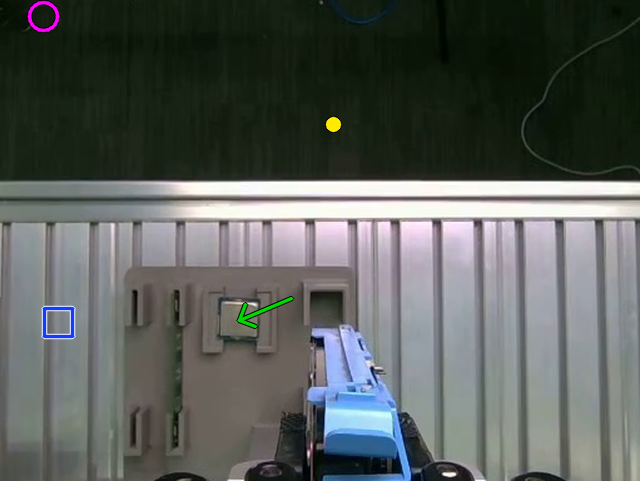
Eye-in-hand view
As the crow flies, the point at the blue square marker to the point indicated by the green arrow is 0.6 feet.
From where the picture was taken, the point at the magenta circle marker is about 4.1 feet away.
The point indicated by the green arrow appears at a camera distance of 1.4 feet.
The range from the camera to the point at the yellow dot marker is 4.2 feet.
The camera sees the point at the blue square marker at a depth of 1.5 feet.
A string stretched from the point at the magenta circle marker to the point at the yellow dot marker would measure 2.6 feet.
